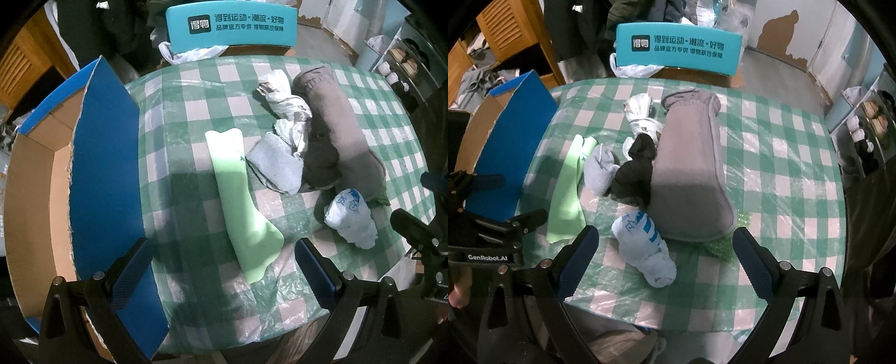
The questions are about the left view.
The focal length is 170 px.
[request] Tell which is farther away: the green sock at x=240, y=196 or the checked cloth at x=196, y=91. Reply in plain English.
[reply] Between the checked cloth at x=196, y=91 and the green sock at x=240, y=196, the one that lies farther from the camera is the checked cloth.
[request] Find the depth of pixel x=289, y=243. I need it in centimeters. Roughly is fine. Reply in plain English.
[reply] The distance between the lens and pixel x=289, y=243 is 18 cm.
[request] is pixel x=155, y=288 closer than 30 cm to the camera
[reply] Yes
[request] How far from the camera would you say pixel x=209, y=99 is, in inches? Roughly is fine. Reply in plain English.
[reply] Pixel x=209, y=99 sits 9 in from the camera.
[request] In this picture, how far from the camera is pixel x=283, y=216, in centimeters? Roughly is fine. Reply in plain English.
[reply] In this image, the depth of pixel x=283, y=216 is roughly 19 cm.
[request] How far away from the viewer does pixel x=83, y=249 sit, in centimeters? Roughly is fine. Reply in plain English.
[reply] In this image, the depth of pixel x=83, y=249 is roughly 8 cm.
